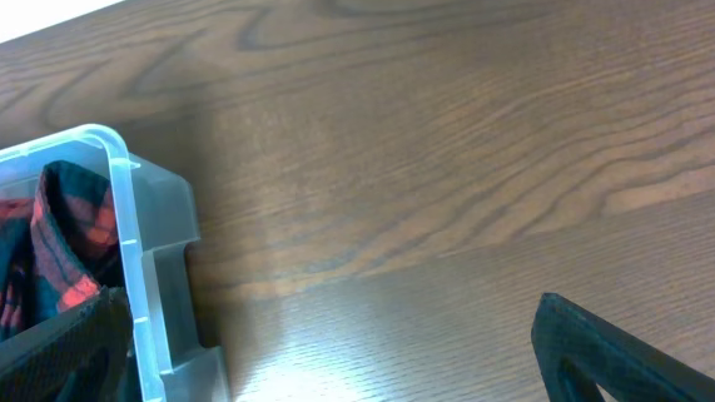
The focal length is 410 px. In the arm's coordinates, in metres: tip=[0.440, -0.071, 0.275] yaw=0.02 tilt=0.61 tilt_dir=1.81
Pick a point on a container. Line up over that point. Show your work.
Container: at (180, 368)
Where the gripper would land: (379, 262)
Gap right in the picture ≈ -0.138 m
Gap up in the picture ≈ -0.073 m
Picture right, in the arm's axes = (cos(yaw), sin(yaw)) = (cos(0.02), sin(0.02)) = (1.000, 0.020)
Picture up, in the arm's axes = (-sin(yaw), cos(yaw)) = (-0.020, 1.000)
Move = gap right × picture right + gap up × picture up = -0.138 × (1.000, 0.020) + (-0.073) × (-0.020, 1.000) = (-0.137, -0.076) m
Goal = tip + move = (0.440, -0.071) + (-0.137, -0.076) = (0.303, -0.147) m
Length of the move = √((-0.137)² + (-0.076)²) = 0.157 m
Already lined up (within 0.02 m)? 0.157 ≥ 0.02, so no
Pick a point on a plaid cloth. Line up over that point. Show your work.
Plaid cloth: at (28, 249)
Where the gripper would land: (379, 262)
Gap right in the picture ≈ -0.221 m
Gap up in the picture ≈ 0.010 m
Picture right, in the arm's axes = (cos(yaw), sin(yaw)) = (cos(0.02), sin(0.02)) = (1.000, 0.020)
Picture up, in the arm's axes = (-sin(yaw), cos(yaw)) = (-0.020, 1.000)
Move = gap right × picture right + gap up × picture up = -0.221 × (1.000, 0.020) + 0.010 × (-0.020, 1.000) = (-0.221, 0.006) m
Goal = tip + move = (0.440, -0.071) + (-0.221, 0.006) = (0.219, -0.065) m
Length of the move = √((-0.221)² + 0.006²) = 0.221 m
Already lined up (within 0.02 m)? 0.221 ≥ 0.02, so no
